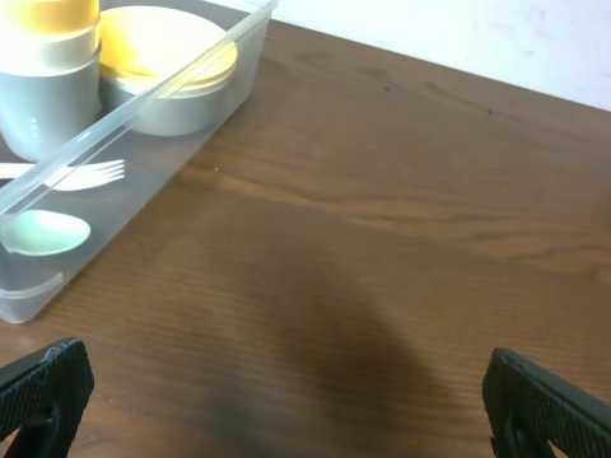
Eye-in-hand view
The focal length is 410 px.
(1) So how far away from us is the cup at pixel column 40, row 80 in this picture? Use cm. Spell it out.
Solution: Twenty-two centimetres
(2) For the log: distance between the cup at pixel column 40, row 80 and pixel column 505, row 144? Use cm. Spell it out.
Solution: Forty-five centimetres
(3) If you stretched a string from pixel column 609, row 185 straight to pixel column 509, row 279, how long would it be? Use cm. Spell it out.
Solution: Twenty-four centimetres
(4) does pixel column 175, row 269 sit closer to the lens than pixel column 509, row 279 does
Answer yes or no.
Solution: Yes
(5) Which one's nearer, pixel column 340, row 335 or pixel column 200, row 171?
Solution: Pixel column 340, row 335
